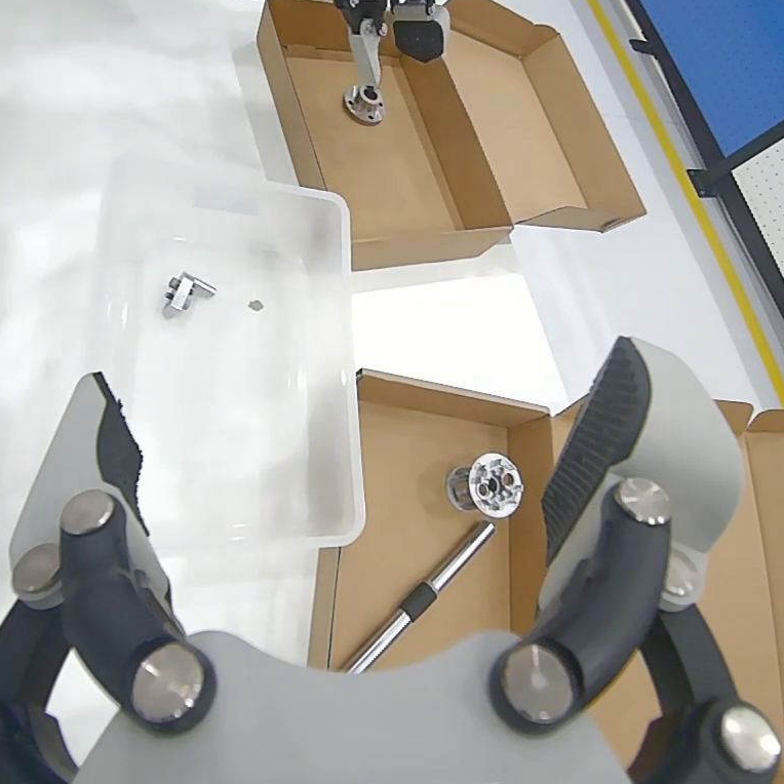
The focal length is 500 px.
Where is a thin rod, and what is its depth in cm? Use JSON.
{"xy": [422, 592], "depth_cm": 43.4}
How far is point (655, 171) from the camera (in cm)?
184.0
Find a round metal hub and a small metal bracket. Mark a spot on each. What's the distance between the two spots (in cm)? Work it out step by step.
Round metal hub: at (483, 488), depth ≈ 44.7 cm
Small metal bracket: at (186, 290), depth ≈ 44.5 cm
Offset across the image ≈ 32.2 cm
Depth offset = 44.7 − 44.5 = 0.2 cm
Total distance = √(offset across the image² + depth offset²) = √(32.2² + 0.2²) = 32.2 cm
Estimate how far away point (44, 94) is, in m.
0.471
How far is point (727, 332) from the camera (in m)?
1.688
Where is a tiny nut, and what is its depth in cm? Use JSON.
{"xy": [257, 305], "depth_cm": 48.2}
